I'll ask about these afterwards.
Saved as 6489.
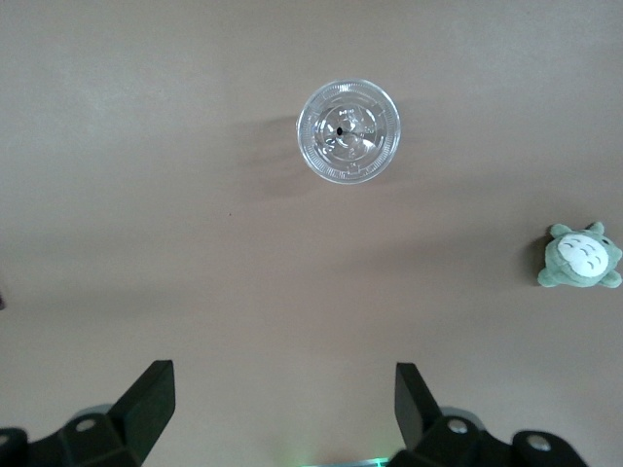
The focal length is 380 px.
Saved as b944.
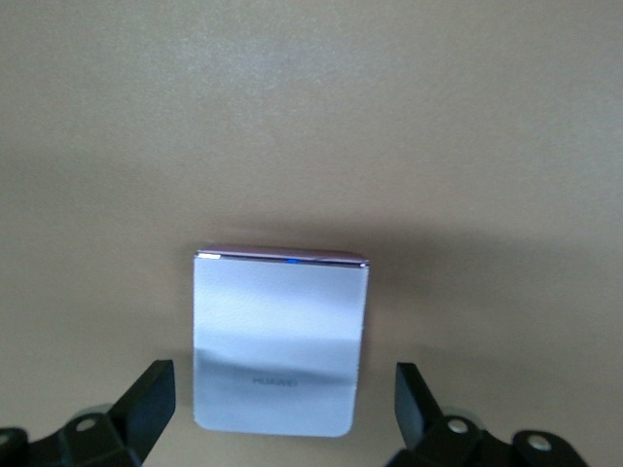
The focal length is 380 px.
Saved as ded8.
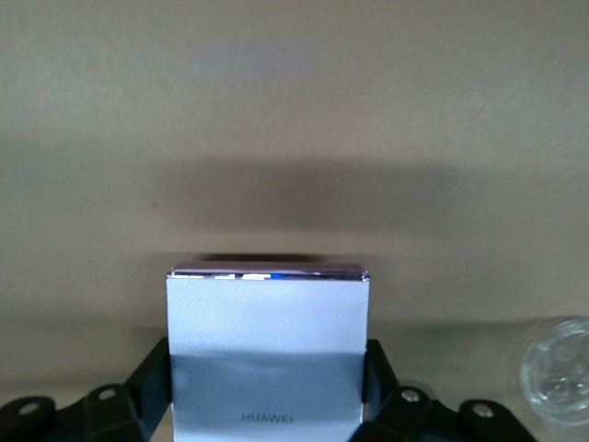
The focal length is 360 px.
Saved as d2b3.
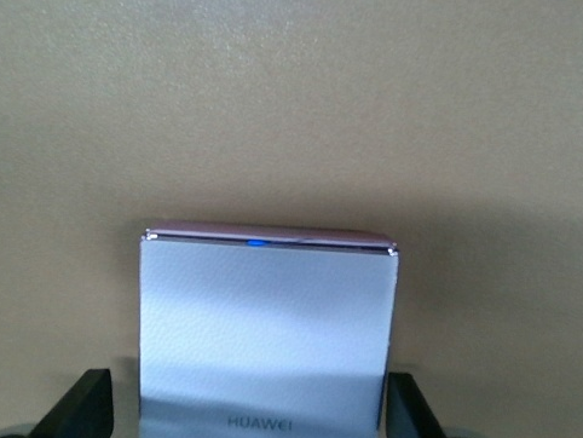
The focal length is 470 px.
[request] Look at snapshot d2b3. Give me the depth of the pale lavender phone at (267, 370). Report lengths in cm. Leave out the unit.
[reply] 13.6
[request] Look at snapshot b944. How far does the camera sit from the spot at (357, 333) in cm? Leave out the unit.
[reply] 16.0
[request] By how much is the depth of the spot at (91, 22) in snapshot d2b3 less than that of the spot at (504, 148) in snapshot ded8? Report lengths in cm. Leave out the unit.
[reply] 2.5
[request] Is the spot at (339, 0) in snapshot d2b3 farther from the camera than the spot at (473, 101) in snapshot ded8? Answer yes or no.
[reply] no
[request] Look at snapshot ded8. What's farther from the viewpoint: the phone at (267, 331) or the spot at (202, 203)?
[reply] spot at (202, 203)
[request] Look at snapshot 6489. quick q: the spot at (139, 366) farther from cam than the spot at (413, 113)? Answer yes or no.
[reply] yes
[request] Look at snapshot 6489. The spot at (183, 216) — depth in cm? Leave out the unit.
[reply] 51.8
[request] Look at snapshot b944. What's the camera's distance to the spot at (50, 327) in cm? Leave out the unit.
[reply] 18.2
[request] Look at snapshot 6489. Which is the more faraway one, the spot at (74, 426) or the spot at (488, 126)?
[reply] spot at (488, 126)
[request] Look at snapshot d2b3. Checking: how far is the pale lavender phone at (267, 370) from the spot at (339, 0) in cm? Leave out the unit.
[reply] 10.8
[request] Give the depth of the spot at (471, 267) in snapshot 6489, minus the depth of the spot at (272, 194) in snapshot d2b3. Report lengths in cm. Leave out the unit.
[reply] 41.7
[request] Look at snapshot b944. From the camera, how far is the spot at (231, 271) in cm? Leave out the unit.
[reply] 15.5
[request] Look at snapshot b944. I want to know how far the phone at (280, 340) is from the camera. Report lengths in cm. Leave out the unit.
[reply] 16.1
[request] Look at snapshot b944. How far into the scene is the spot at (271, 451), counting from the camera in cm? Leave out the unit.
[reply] 19.3
